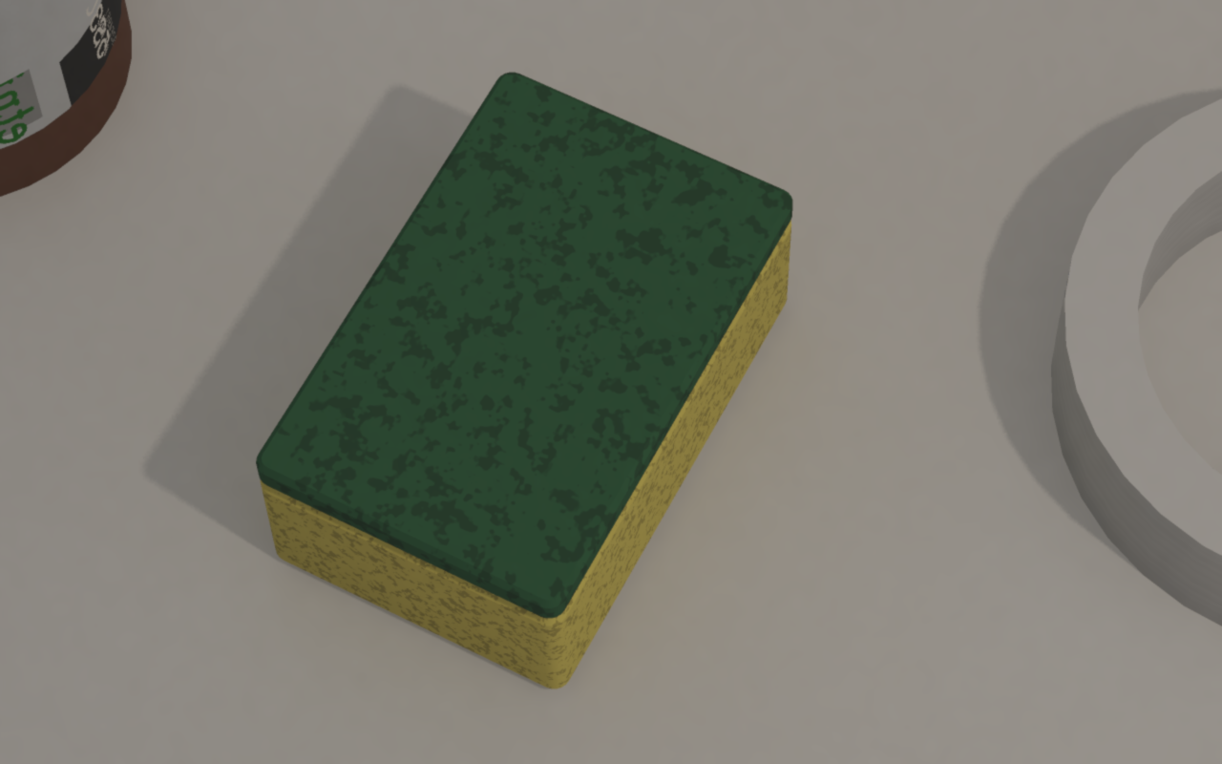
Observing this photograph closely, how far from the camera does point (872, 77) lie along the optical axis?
2.133ft

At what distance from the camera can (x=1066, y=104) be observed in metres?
0.647

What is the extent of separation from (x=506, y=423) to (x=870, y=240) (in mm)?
91

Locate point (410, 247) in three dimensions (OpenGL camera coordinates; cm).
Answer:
(-3.4, 2.3, -59.3)

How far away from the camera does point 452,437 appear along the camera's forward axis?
576 millimetres

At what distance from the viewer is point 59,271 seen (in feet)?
2.077

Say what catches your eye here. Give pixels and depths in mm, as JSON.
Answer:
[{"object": "sponge", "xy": [528, 377], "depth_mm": 581}]

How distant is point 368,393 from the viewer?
0.580m

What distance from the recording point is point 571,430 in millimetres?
576

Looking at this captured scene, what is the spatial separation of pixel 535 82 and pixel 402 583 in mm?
91

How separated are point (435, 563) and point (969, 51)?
0.509ft

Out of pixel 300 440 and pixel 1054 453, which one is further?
pixel 1054 453

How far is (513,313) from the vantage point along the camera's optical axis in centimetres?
58.7

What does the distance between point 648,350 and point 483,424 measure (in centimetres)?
3.0

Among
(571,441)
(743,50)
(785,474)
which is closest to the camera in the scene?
(571,441)

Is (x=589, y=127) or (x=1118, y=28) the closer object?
(x=589, y=127)

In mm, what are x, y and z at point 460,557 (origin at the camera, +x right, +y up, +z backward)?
(-24, -28, -566)

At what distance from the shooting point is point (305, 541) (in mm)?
591
